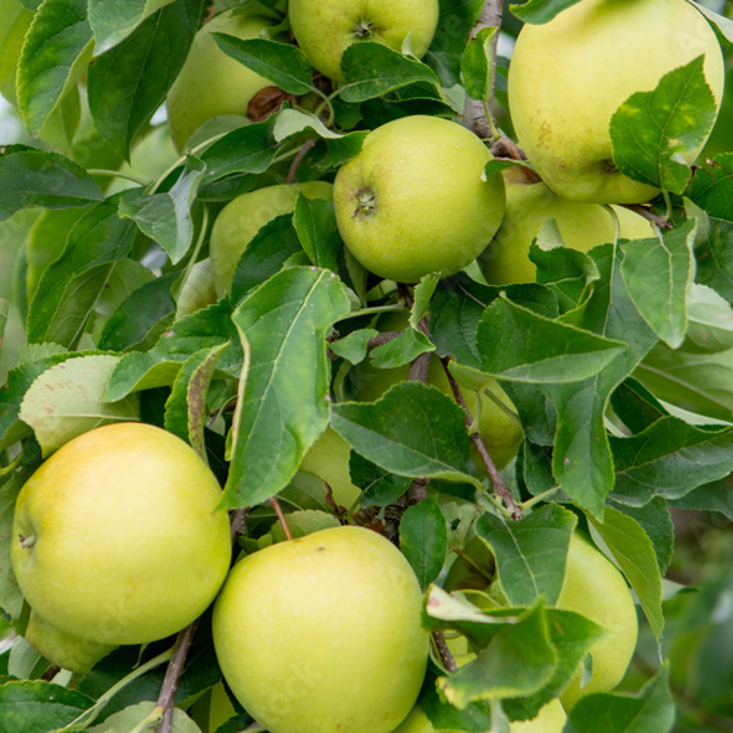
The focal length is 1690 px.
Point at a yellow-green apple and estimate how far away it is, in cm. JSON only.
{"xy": [119, 536], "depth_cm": 52.2}
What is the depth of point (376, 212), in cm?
57.3
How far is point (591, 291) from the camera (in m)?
0.526
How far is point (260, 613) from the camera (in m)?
0.522
